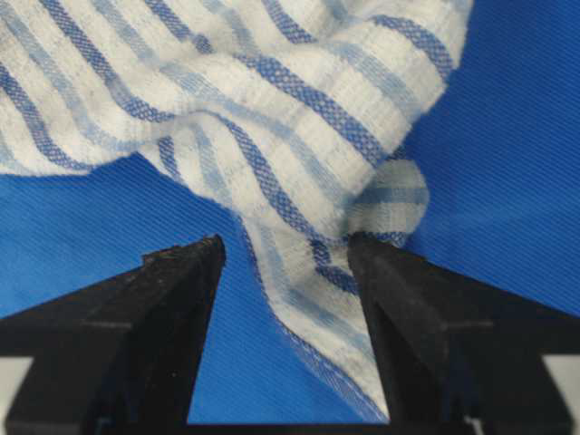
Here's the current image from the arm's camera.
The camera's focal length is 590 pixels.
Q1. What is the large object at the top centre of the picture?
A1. It is a crumpled striped cloth.

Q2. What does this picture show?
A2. Two dark gripper fingers are at a crumpled white cloth with blue stripes, which lies on a blue surface.

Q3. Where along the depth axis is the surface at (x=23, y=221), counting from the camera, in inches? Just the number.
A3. 7.6

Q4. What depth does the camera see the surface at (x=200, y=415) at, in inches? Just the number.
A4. 7.4

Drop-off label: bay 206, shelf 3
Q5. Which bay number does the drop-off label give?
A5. Bay 206

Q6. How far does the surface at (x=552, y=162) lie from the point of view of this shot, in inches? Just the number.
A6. 7.1

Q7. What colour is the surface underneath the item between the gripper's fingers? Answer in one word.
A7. Blue

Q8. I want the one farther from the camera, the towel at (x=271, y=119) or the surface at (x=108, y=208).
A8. surface at (x=108, y=208)

